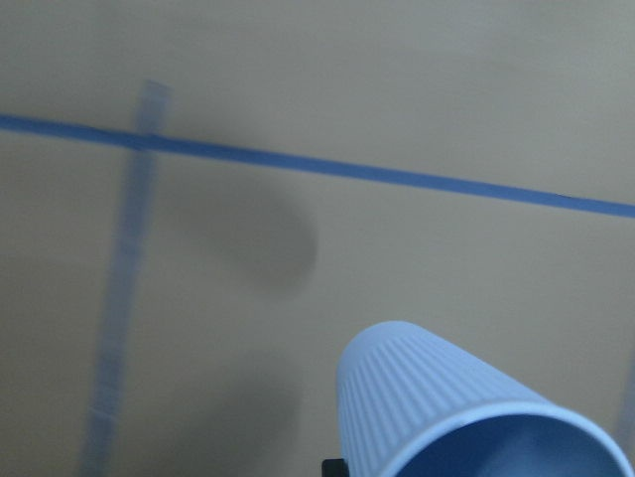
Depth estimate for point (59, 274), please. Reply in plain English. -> From the lens, point (59, 274) is about 28.9cm away.
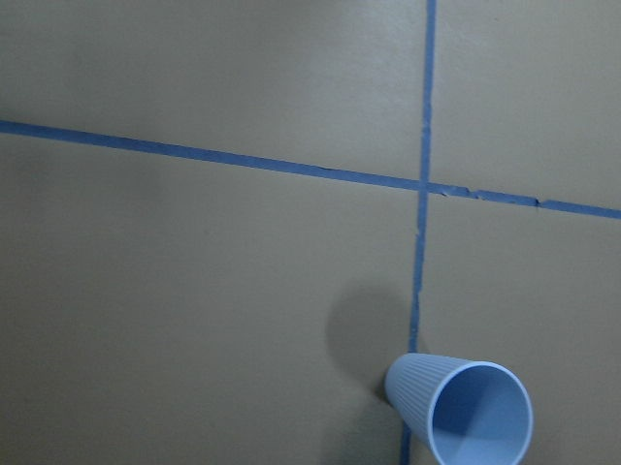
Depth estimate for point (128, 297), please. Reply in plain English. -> From the lens, point (128, 297) is about 37.3cm away.
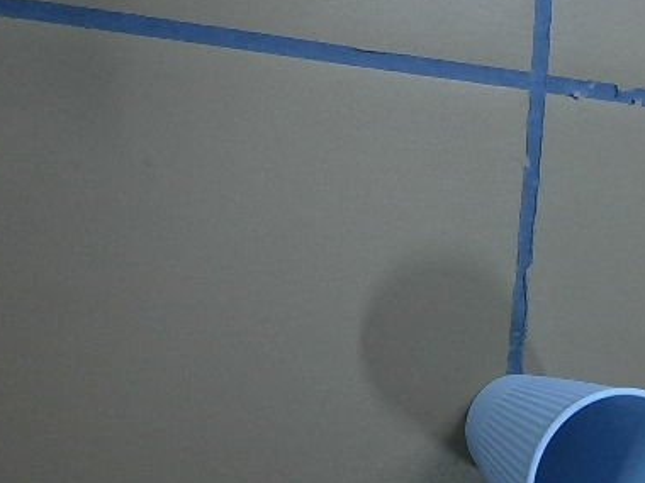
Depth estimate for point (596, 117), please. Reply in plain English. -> From the lens, point (596, 117) is about 42.6cm away.
